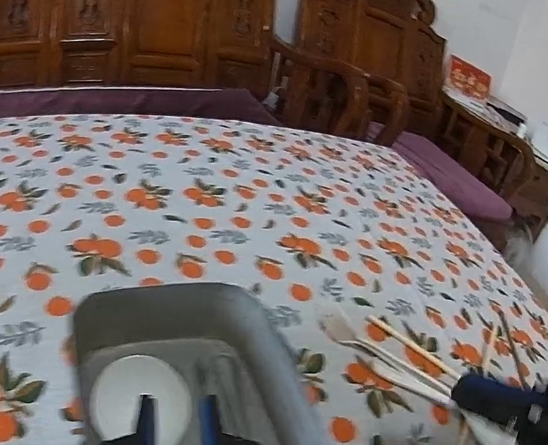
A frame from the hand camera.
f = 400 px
> Checking: how far is the surface at <390, 362> from my camera right now? Use mm.
325
> From where this photo was taken, how far away is the surface at <459, 153>? Use mm.
1543
> Does the gap between the lens and the surface at <427, 357> exceed 460 mm? Yes or no?
No.
